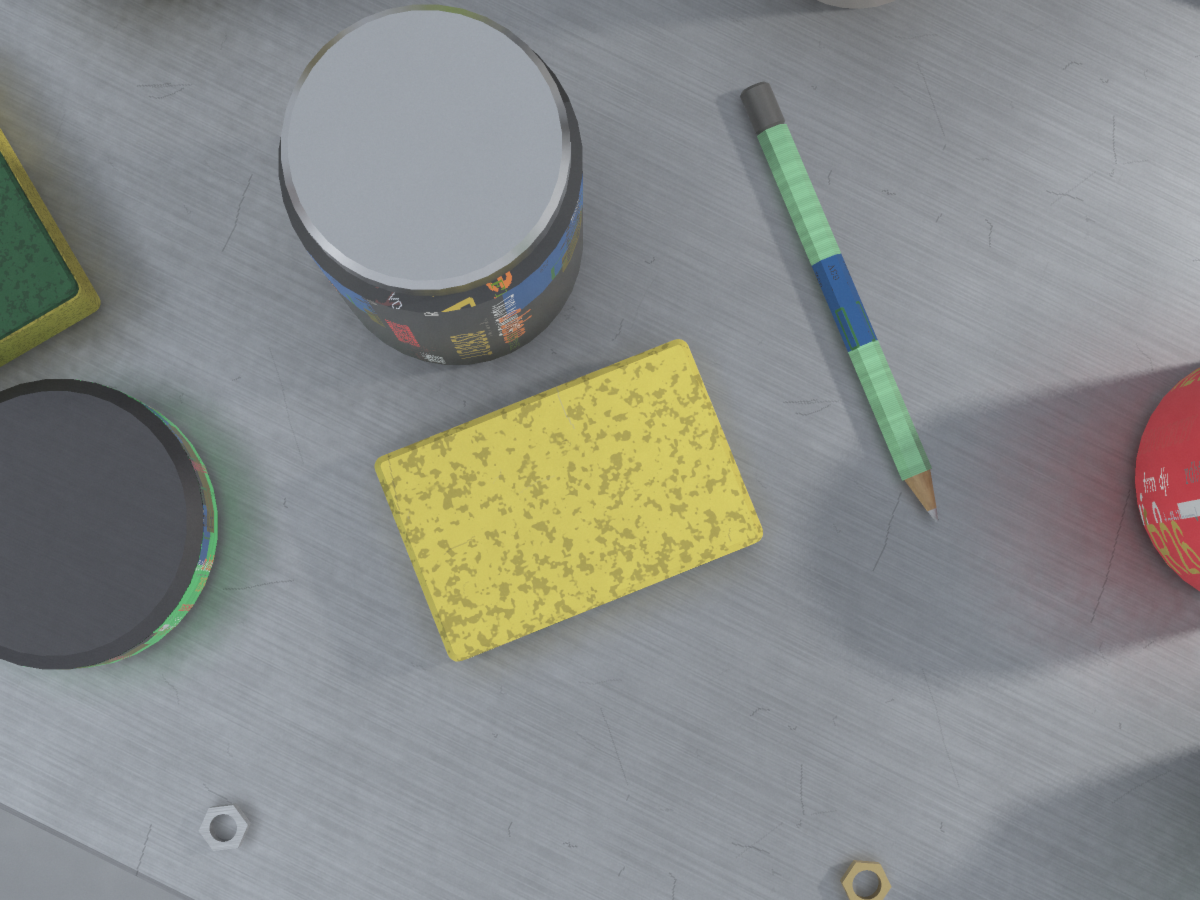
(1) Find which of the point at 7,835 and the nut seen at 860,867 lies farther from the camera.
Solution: point at 7,835
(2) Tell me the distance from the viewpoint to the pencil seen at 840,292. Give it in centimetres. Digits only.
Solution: 68.1
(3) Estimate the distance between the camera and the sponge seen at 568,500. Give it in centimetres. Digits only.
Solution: 65.5
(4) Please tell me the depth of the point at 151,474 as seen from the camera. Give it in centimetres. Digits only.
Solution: 65.0
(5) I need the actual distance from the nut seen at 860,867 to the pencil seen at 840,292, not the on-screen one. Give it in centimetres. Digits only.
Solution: 17.3
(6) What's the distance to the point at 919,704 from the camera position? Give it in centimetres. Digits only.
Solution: 68.1
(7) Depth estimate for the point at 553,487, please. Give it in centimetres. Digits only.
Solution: 65.5
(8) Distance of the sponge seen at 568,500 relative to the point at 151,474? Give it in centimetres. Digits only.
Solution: 12.1
